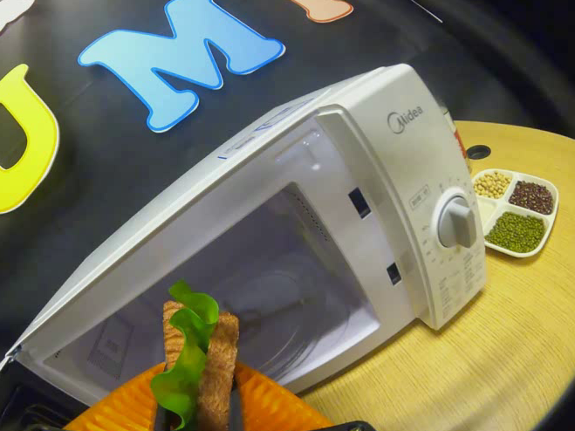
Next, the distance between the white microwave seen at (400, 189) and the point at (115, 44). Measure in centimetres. 57.2 centimetres
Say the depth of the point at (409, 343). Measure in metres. 0.231 metres
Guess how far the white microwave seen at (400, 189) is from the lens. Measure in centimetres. 16.7 centimetres
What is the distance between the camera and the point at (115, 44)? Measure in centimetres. 38.3 centimetres
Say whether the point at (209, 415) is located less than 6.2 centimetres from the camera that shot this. nope
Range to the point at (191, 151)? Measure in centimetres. 45.9 centimetres
